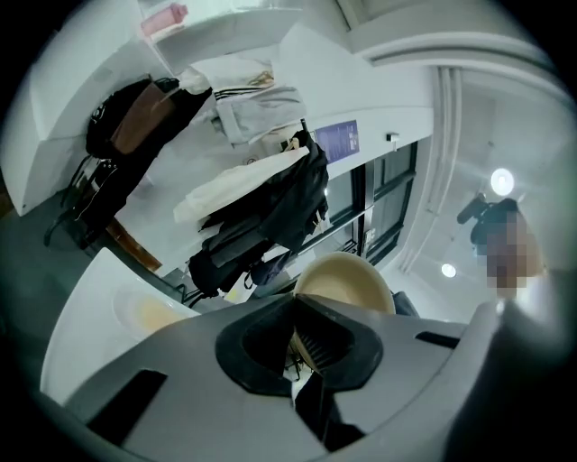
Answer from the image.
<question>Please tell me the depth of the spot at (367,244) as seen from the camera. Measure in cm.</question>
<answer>263.1 cm</answer>
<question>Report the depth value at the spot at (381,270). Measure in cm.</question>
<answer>365.5 cm</answer>
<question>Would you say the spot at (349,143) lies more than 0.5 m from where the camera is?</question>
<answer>Yep</answer>
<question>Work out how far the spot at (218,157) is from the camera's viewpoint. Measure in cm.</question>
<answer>72.7 cm</answer>
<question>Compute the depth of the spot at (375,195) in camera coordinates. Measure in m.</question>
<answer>2.180 m</answer>
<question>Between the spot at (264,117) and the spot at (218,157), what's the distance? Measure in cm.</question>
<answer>42.7 cm</answer>
